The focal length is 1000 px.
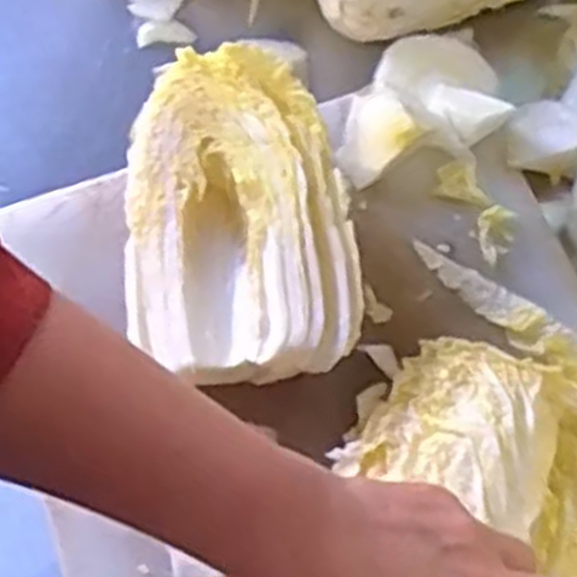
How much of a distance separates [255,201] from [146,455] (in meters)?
0.196

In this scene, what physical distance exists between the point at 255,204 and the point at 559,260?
18.0cm

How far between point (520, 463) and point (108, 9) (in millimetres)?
394

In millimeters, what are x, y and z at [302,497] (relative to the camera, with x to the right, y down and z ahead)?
(5, 76, 369)

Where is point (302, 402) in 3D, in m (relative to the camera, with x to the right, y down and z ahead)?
(0.007, 0.059, 0.521)

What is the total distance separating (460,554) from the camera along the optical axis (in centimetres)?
39.3

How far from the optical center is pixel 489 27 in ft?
2.097

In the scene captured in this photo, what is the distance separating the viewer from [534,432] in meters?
0.481

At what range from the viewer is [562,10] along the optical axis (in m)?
0.643

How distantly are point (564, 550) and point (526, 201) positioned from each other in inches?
7.70

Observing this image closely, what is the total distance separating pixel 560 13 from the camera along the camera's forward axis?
0.643 metres

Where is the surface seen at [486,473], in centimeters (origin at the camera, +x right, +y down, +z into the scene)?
(9.0, 8.4, 46.1)

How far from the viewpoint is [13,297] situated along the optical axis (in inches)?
14.20

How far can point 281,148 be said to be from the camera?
0.521m

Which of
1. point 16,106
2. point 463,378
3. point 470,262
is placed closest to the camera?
point 463,378

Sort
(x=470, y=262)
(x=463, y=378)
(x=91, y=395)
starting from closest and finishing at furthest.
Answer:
(x=91, y=395) < (x=463, y=378) < (x=470, y=262)

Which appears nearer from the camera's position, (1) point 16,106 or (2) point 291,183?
(2) point 291,183

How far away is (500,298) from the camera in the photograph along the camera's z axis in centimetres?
54.5

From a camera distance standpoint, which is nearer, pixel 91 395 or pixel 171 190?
pixel 91 395

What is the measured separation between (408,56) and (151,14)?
17.1 cm

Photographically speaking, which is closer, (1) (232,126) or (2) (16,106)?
(1) (232,126)

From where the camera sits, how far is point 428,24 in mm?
602

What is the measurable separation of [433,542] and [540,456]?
111 millimetres
